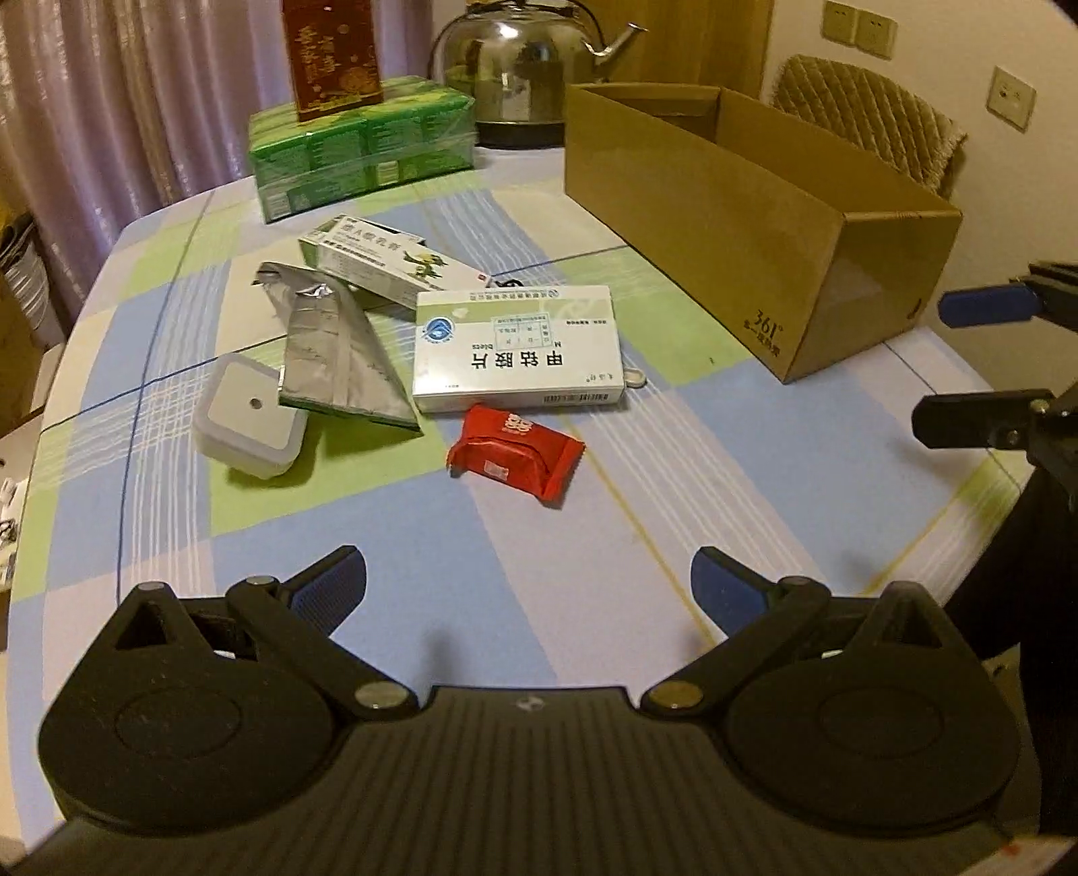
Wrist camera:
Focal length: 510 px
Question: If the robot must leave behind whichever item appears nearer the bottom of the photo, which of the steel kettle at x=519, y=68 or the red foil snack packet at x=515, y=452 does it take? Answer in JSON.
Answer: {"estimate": "the steel kettle"}

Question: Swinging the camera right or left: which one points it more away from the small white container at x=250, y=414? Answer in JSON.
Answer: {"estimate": "right"}

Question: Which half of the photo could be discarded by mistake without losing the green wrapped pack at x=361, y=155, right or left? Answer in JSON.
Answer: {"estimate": "right"}

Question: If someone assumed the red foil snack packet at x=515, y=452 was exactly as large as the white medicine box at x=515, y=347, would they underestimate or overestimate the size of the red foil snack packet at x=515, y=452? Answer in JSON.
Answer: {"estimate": "overestimate"}

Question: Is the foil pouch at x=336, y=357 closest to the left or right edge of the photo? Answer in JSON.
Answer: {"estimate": "left"}

